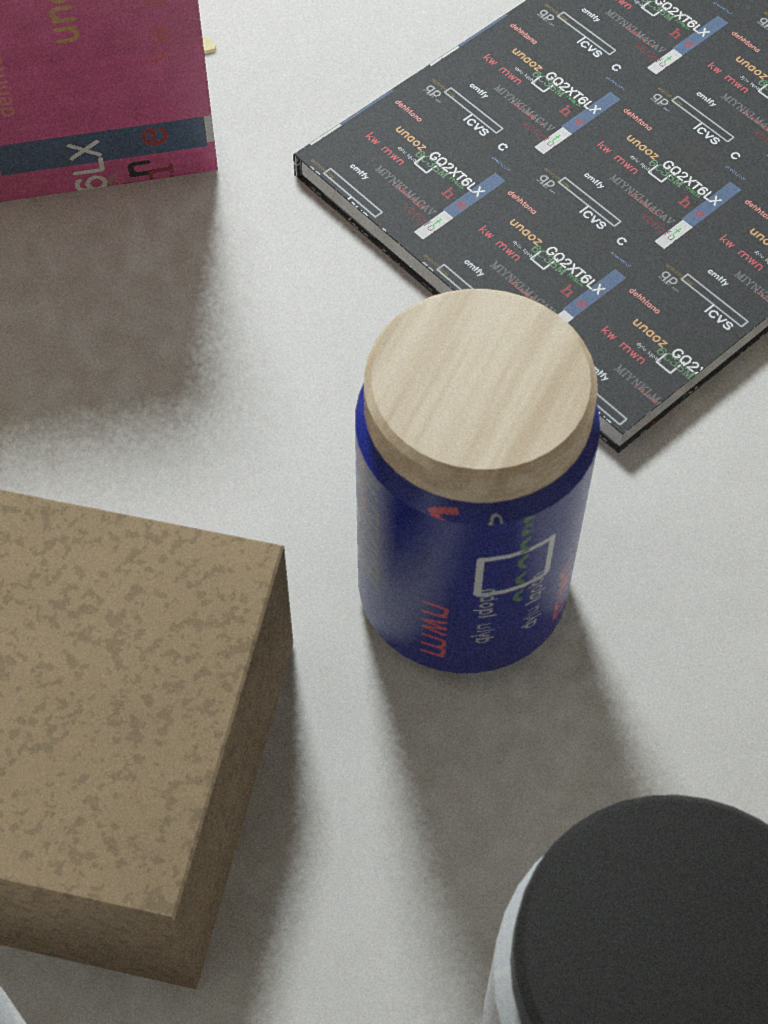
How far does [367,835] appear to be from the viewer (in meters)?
0.51

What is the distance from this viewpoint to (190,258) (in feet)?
2.03

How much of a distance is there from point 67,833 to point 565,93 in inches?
13.75

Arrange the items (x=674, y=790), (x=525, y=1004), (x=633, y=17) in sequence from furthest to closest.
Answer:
(x=633, y=17)
(x=674, y=790)
(x=525, y=1004)

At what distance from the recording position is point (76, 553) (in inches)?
18.95

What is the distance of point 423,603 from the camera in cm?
49.3

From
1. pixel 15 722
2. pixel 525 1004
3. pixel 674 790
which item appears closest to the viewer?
pixel 525 1004

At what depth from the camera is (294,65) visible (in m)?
0.67

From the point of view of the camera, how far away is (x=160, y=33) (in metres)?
0.58

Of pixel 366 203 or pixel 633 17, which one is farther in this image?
pixel 633 17

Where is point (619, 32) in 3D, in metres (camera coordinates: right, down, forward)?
(0.091, -0.185, 0.660)

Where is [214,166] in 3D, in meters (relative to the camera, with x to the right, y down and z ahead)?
(-0.063, -0.129, 0.636)

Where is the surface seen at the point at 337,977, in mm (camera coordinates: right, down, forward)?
(-13, 132, 483)

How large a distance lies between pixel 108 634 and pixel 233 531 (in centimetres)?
9.8

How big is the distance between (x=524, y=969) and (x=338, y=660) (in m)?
0.20

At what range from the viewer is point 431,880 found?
1.634 ft

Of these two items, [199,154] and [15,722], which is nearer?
[15,722]

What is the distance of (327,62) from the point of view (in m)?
0.67

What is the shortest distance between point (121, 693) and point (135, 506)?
0.383 feet

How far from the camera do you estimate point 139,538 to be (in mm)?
484

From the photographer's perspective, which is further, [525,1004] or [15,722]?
[15,722]

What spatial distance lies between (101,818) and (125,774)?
0.01m

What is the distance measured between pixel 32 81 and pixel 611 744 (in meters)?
0.30
